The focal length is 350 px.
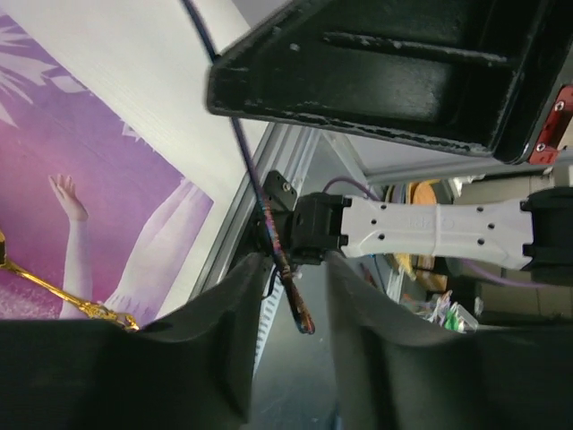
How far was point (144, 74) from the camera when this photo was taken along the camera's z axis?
0.387 m

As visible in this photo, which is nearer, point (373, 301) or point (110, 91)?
point (373, 301)

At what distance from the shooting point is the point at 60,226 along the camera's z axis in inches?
12.25

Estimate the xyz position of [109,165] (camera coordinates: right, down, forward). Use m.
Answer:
(-0.182, -0.051, 0.349)

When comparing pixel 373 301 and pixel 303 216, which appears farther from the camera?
pixel 303 216

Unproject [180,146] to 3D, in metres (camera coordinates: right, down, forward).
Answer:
(-0.133, -0.083, 0.420)

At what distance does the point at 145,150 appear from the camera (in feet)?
1.251

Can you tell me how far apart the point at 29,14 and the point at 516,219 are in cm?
49.6

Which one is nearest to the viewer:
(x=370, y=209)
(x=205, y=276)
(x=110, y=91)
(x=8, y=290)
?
(x=8, y=290)

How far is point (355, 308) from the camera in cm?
8.6

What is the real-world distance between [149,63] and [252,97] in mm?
360

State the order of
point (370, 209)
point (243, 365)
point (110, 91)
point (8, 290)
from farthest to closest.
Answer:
point (370, 209)
point (110, 91)
point (8, 290)
point (243, 365)

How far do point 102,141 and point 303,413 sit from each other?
51.0 cm

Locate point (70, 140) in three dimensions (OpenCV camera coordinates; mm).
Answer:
(-204, -70, 320)

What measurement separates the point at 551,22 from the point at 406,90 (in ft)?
0.113

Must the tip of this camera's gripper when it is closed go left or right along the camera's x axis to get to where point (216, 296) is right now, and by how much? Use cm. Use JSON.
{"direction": "left", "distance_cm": 2.1}

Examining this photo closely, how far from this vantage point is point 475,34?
0.091m

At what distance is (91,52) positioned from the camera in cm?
34.1

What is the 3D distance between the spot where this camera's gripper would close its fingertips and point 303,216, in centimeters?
28.4

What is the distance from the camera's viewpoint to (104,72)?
1.148 feet

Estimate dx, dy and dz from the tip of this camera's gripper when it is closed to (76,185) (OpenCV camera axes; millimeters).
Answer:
(-201, -47, 174)

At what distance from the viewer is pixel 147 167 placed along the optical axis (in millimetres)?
382

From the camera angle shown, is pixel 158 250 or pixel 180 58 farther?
pixel 180 58

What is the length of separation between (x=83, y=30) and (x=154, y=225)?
0.666ft

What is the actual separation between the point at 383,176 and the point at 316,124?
72.3cm

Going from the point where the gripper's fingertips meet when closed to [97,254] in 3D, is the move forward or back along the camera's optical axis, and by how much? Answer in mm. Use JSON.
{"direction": "forward", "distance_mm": 186}

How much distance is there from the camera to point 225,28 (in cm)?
49.3
